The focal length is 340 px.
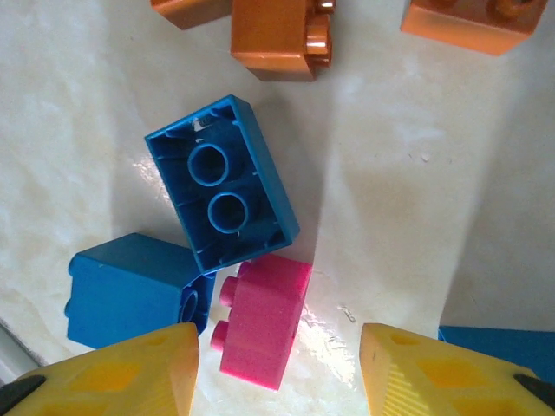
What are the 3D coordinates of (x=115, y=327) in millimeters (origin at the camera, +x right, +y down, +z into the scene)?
(-53, 38, 112)

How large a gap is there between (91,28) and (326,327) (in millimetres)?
145

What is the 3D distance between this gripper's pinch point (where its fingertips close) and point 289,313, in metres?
0.008

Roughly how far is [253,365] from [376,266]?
0.054 meters

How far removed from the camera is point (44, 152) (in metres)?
0.142

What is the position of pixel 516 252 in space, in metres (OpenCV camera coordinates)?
(0.079, 0.014, 0.112)

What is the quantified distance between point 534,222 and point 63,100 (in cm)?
17.8

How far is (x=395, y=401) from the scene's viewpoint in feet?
0.225

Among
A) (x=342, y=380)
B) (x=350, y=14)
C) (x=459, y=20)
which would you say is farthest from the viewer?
(x=342, y=380)

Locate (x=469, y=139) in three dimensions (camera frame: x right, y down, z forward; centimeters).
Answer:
(6.2, -2.3, 10.9)

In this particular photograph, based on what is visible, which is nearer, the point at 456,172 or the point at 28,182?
the point at 456,172

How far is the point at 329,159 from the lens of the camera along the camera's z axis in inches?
4.68

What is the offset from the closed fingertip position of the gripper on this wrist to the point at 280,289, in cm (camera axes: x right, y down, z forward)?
(0.0, -1.3, 0.6)

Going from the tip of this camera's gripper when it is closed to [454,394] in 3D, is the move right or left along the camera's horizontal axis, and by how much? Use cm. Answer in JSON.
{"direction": "right", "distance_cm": 3.0}

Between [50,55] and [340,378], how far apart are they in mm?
171

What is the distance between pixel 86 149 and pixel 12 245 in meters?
0.061

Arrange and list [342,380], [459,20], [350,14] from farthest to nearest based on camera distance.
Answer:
[342,380]
[350,14]
[459,20]

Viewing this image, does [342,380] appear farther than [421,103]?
Yes

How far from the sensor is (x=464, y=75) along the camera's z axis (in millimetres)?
106

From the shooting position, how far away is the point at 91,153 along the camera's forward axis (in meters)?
0.137

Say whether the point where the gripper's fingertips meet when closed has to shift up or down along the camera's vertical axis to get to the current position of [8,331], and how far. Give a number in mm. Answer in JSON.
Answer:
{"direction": "down", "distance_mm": 23}

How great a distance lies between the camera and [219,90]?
123mm

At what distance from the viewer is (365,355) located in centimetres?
8.9

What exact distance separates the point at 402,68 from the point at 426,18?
18 millimetres

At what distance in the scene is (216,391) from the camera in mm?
144

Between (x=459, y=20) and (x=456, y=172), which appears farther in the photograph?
(x=456, y=172)

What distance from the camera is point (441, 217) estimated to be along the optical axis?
0.115m
